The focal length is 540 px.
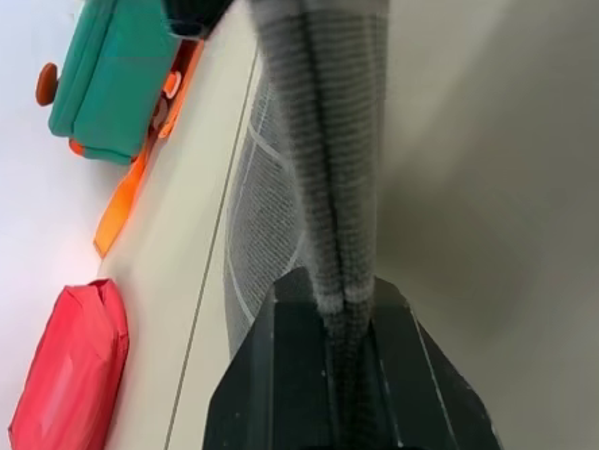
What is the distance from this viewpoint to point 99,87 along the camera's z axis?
0.510 m

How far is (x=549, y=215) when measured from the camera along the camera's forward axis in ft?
0.344

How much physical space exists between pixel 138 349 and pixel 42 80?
0.997 ft

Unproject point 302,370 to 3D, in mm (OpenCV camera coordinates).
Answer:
(0, 17, 62)

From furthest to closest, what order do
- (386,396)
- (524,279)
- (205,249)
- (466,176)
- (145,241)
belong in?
(145,241), (205,249), (466,176), (524,279), (386,396)

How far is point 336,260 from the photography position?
6.4cm

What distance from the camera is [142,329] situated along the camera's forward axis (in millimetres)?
395

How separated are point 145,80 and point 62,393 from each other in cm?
29.6

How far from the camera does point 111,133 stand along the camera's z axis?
21.22 inches

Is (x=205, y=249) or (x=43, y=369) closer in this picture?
(x=205, y=249)

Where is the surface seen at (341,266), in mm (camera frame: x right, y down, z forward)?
(5, 5, 64)

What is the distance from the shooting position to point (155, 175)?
0.526 m

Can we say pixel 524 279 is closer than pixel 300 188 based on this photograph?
No

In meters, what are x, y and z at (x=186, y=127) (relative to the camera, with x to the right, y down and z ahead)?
(-0.099, -0.084, 0.467)

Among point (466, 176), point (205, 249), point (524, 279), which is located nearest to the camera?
point (524, 279)

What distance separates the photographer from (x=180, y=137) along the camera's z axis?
0.478 metres

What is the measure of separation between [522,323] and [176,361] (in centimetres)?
24.4

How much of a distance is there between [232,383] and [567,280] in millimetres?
65

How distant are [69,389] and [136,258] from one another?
0.129 metres

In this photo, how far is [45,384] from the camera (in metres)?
0.495

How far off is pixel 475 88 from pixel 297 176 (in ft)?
0.311

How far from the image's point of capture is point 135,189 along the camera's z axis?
0.580 meters
